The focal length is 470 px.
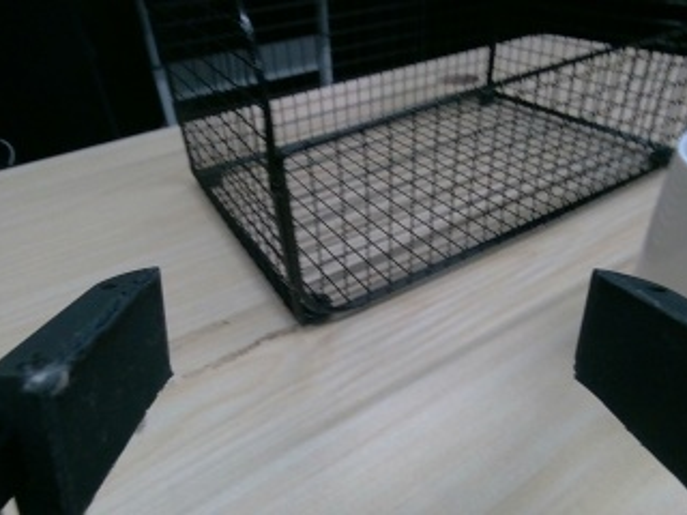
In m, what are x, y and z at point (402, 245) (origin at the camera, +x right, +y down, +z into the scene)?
(0.036, -0.007, 0.289)

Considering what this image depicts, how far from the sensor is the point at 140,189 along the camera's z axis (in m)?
0.375

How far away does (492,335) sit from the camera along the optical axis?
22.9 cm

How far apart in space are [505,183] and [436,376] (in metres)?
0.189

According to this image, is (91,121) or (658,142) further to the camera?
(91,121)

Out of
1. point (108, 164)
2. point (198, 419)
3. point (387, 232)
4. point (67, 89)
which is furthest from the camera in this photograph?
point (67, 89)

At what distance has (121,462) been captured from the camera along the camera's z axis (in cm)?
18.5

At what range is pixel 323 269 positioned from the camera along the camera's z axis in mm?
276

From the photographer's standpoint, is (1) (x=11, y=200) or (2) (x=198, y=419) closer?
(2) (x=198, y=419)

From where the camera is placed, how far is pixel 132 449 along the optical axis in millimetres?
189

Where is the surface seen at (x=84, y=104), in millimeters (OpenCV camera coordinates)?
(-976, -579, 1721)

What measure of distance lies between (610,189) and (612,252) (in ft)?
0.219

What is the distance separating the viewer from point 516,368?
0.213 metres

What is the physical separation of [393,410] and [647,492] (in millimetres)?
93

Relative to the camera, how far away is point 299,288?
0.712ft

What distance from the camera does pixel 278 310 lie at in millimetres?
253

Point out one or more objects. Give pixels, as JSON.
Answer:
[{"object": "basket", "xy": [391, 215]}]

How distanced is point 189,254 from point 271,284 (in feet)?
0.220
